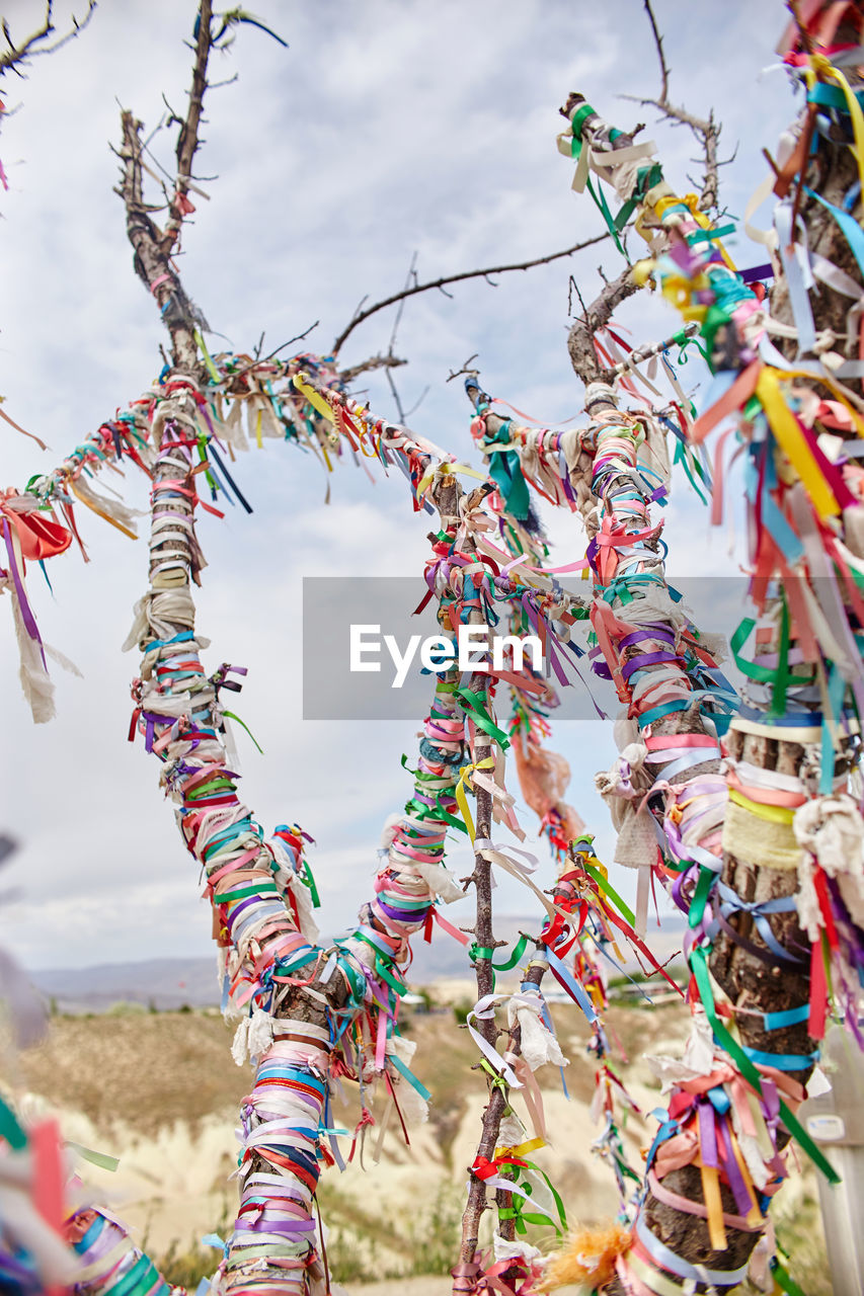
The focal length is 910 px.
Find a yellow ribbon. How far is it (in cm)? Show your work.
Position in the image: (794, 443)
Endpoints: (759, 371), (831, 516)
Apparent size = √((831 - 759)² + (516 - 371)²) = 162 px
True size ≈ 12.6 cm
Depth = focal length × true size / apparent size = 910 × 12.6 / 162 = 70.8 cm
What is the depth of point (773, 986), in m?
0.85
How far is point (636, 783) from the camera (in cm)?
112.4
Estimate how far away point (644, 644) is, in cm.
119.4
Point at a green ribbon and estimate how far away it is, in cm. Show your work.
Position in the image: (748, 1064)
Endpoints: (691, 950), (831, 1181)
Apparent size = √((831 - 691)² + (1181 - 950)²) = 270 px
True size ≈ 24.8 cm
Depth = focal length × true size / apparent size = 910 × 24.8 / 270 = 83.6 cm
